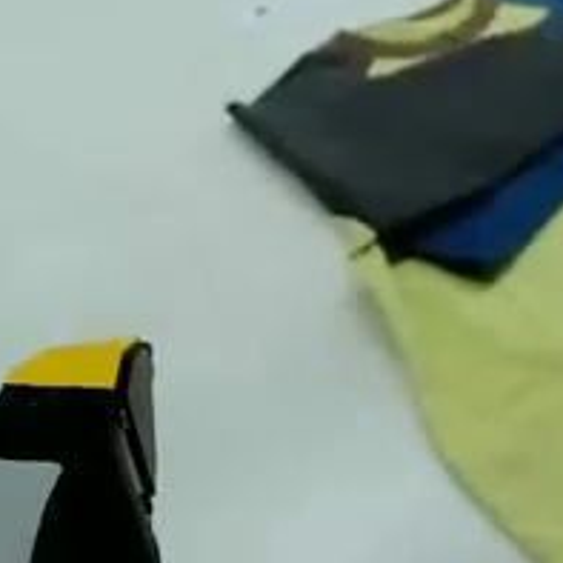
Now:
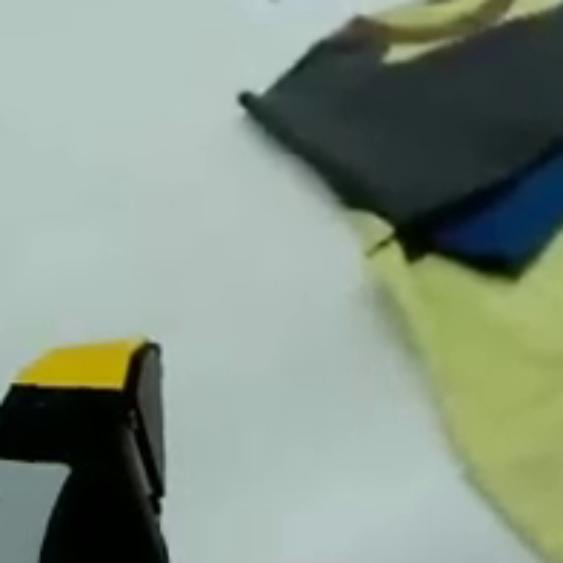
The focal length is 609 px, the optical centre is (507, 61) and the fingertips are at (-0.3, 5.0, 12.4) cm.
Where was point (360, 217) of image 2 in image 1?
[343, 223]
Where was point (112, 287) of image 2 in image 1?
[101, 289]
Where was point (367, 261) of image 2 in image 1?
[350, 265]
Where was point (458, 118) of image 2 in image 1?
[436, 132]
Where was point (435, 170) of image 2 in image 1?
[415, 180]
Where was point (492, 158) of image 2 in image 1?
[470, 168]
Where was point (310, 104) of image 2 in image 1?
[295, 115]
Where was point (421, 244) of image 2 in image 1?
[402, 249]
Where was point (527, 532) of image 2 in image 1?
[503, 522]
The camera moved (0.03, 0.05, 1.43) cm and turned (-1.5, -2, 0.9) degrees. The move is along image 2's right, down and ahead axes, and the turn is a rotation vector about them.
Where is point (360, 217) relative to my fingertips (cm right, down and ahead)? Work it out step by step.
Match in image 1: (343, 223)
Lens distortion: too large to triangulate
Depth ≈ 26.6 cm
Right of the camera ≈ -6.7 cm
Down from the camera ≈ 7.1 cm
Offset = (right, down, depth) - fingertips = (-6.7, 7.1, 26.6) - (-0.3, 5.0, 12.4) = (-6.4, 2.1, 14.2) cm
Would closing now pinch that exact spot? no
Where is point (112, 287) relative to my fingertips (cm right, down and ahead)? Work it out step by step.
Match in image 1: (101, 289)
Lens distortion: too large to triangulate
Depth ≈ 23.5 cm
Right of the camera ≈ -19.2 cm
Down from the camera ≈ 11.0 cm
Offset = (right, down, depth) - fingertips = (-19.2, 11.0, 23.5) - (-0.3, 5.0, 12.4) = (-18.9, 6.0, 11.1) cm
Would closing now pinch that exact spot? no
